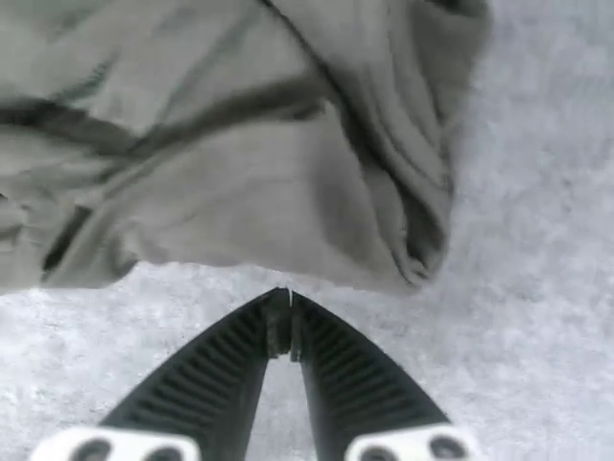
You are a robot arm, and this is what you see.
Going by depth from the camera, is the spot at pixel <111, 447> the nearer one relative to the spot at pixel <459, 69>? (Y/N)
Y
